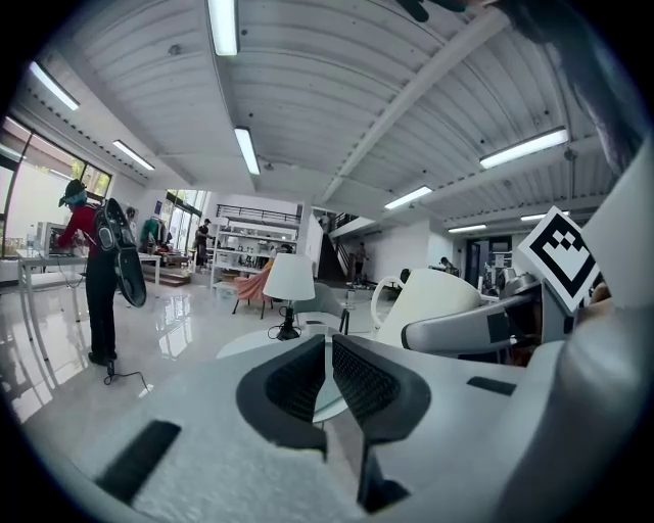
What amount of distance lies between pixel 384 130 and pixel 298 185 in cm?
256.4

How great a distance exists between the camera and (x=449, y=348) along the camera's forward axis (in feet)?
0.303

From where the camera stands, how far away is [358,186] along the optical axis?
3.391 metres

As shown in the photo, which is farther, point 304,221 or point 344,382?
point 304,221

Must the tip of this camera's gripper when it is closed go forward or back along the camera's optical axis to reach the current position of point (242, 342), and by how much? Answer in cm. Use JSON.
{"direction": "forward", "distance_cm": 40.2}

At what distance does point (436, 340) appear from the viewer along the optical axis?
0.098 m

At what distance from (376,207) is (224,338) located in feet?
15.683

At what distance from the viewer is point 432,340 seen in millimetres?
99

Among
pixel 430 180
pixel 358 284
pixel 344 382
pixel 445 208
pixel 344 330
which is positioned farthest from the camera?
pixel 358 284

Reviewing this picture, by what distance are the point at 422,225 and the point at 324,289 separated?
14.961ft

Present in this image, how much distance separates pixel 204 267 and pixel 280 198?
9.879ft

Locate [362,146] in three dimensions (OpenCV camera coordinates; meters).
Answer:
(0.518, -1.709, 1.965)

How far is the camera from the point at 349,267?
552.3cm

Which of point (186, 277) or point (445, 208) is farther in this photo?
point (445, 208)

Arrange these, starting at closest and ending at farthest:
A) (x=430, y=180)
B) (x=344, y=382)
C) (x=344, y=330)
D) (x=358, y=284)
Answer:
(x=344, y=382) < (x=344, y=330) < (x=430, y=180) < (x=358, y=284)

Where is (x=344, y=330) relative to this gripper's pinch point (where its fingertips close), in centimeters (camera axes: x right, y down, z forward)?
(13.3, 50.9, 107.4)

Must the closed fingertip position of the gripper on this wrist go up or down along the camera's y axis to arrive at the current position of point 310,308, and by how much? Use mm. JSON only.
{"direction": "down", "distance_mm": 387}

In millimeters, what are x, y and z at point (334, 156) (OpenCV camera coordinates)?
(129, -1867, 2454)

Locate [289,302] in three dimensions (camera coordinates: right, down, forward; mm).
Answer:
(-160, 177, 632)

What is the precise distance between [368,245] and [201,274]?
5.803 metres

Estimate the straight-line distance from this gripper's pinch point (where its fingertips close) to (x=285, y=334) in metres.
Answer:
0.570

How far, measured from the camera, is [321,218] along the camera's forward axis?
5857mm

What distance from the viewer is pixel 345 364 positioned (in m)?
0.089

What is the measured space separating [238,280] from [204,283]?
2.166 metres

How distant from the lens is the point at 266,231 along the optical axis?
379.0 cm

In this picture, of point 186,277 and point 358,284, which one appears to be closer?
point 186,277

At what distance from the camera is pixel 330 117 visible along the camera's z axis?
160.7 centimetres
